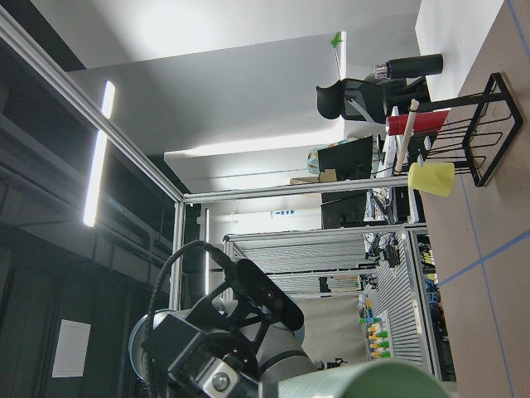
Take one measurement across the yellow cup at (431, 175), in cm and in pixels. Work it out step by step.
Physical span ≈ 6.6 cm
Opposite edges: (430, 192), (432, 163)
Apparent span = √((432 - 430)² + (192 - 163)²) = 29 px
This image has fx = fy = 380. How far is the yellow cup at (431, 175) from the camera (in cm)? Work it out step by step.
Distance from the camera = focal length × physical span / apparent span = 380 × 6.6 / 29 = 86.5 cm
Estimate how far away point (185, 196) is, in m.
1.534
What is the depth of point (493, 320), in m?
0.879
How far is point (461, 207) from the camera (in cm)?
101.0
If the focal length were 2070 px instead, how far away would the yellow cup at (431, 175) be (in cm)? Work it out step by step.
Distance from the camera = focal length × physical span / apparent span = 2070 × 6.6 / 29 = 471.1 cm
